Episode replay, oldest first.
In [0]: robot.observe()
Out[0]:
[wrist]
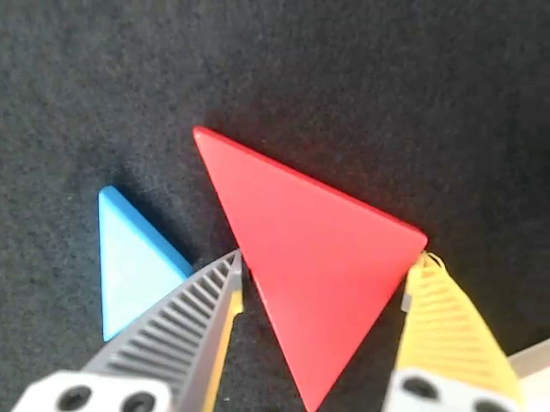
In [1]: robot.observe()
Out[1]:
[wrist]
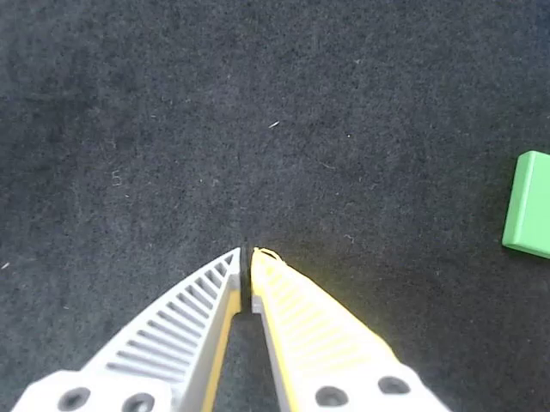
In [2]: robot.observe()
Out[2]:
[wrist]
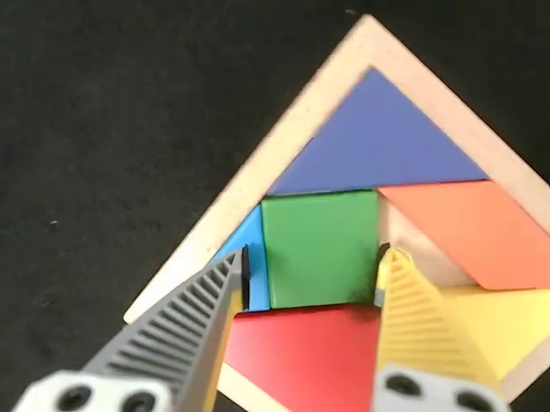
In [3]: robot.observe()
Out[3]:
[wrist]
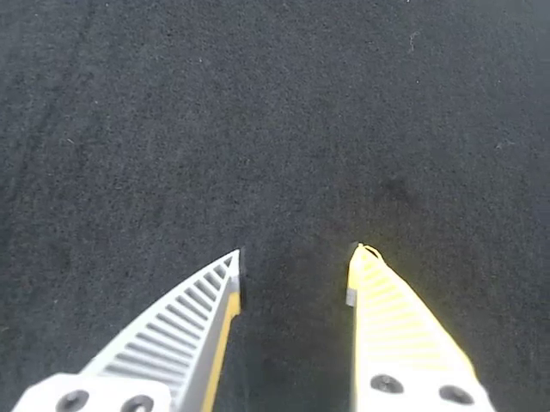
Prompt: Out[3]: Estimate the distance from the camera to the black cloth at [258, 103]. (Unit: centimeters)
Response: Approximately 19.6 centimetres.

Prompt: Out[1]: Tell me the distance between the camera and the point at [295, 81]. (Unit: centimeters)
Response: It's roughly 15.2 centimetres from the lens.

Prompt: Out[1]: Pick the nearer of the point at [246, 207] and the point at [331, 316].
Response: The point at [331, 316] is closer to the camera.

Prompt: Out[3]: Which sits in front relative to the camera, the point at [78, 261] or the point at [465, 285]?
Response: The point at [78, 261] is in front.

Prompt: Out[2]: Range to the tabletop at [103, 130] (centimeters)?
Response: 13.4 centimetres.

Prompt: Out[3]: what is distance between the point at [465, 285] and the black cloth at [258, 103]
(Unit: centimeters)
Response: ~13.3 centimetres

